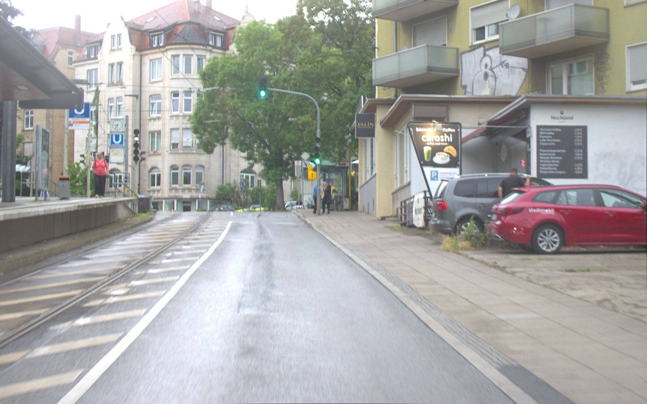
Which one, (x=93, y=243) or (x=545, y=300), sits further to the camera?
(x=93, y=243)

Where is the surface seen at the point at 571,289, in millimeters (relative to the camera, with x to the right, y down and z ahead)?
(3477, 1268, 16038)

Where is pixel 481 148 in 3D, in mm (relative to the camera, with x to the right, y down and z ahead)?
(5602, -1719, 40357)

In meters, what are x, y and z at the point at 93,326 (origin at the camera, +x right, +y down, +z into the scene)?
(-2.33, 1.30, 11.78)

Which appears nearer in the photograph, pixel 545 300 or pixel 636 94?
pixel 545 300

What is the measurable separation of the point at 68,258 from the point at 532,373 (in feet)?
44.7

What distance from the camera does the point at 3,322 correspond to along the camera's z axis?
11.8m

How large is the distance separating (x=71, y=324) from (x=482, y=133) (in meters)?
26.7

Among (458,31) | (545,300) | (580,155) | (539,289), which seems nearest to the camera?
(545,300)

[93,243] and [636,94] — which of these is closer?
[93,243]

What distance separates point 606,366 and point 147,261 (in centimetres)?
1238

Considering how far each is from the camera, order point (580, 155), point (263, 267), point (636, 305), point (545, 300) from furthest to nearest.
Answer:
point (580, 155), point (263, 267), point (545, 300), point (636, 305)

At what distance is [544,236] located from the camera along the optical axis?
23.5 meters

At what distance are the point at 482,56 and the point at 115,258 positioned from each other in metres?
25.3

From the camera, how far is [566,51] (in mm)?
39347

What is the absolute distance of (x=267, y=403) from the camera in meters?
7.76

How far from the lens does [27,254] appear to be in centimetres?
2020

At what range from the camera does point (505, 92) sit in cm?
4236

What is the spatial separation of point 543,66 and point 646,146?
7.96 metres

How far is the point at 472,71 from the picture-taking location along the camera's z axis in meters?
44.1

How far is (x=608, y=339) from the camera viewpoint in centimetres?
1110

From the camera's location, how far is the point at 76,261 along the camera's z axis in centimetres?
2025

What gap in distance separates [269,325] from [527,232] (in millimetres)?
12483
